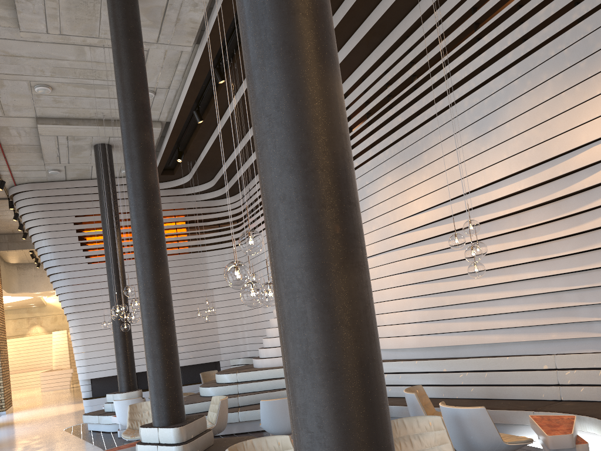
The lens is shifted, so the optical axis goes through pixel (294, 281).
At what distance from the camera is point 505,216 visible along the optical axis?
5845mm

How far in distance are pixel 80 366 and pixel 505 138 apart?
1212 cm

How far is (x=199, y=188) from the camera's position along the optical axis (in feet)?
46.8

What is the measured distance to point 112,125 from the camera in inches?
407

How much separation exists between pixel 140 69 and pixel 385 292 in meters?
4.46

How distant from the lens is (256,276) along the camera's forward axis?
805cm

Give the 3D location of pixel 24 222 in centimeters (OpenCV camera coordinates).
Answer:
(-715, -157, 1369)

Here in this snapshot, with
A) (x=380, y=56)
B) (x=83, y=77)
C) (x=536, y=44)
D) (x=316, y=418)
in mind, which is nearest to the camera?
(x=316, y=418)

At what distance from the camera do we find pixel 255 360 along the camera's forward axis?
9.84 meters

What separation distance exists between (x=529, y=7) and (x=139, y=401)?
7.74m

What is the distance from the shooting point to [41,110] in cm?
954

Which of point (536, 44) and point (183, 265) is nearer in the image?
point (536, 44)

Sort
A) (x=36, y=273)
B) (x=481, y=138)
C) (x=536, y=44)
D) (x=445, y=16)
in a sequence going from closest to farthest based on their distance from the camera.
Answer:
(x=536, y=44) < (x=481, y=138) < (x=445, y=16) < (x=36, y=273)

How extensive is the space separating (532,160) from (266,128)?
13.3ft

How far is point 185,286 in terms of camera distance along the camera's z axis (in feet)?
46.3

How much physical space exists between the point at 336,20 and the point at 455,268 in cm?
372

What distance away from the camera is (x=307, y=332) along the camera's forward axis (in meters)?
1.82

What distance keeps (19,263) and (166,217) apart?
45.1ft

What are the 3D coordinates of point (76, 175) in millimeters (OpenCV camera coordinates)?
(-5632, -2722, 13340)

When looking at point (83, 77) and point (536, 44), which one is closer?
point (536, 44)

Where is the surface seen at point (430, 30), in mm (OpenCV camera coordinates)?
(1703, -3137, 6480)

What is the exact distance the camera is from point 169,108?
10160 millimetres

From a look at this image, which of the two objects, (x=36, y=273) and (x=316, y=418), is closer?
(x=316, y=418)
